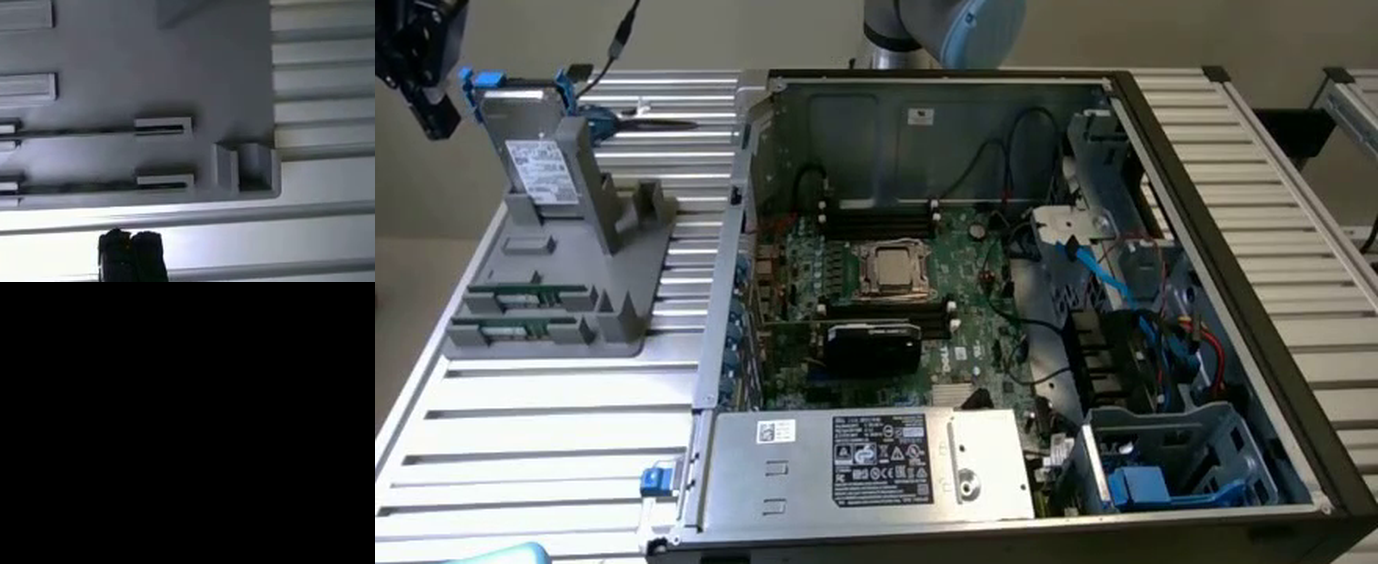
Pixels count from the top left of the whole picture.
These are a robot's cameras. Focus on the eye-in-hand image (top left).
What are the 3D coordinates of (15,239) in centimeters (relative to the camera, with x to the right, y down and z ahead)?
(-11.7, 6.8, 36.8)

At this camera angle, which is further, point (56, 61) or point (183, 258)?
point (183, 258)

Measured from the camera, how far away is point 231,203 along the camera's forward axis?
38.8 centimetres

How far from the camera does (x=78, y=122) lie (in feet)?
1.162

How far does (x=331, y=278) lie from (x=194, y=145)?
133mm

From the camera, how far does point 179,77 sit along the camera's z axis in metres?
0.364

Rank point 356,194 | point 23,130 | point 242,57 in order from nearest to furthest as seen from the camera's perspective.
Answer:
point 23,130 → point 242,57 → point 356,194

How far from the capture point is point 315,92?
1.273 feet

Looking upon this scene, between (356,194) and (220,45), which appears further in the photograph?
(356,194)

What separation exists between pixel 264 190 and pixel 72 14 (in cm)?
16.3

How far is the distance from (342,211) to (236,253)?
0.253 ft

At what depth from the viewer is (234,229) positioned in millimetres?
390

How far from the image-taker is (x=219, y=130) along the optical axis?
371mm

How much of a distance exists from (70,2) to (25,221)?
15.2 centimetres

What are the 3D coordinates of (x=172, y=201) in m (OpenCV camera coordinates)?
(-0.011, 0.038, 0.358)

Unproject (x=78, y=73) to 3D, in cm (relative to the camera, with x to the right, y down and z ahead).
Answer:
(-7.1, -4.4, 35.1)

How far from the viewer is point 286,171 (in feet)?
1.282

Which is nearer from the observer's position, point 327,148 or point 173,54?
point 173,54

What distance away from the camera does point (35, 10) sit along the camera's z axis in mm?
337

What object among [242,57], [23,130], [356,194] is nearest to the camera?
[23,130]

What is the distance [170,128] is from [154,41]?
0.196 ft

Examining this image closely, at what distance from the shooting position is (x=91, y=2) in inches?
13.72

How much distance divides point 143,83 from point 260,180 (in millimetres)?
95
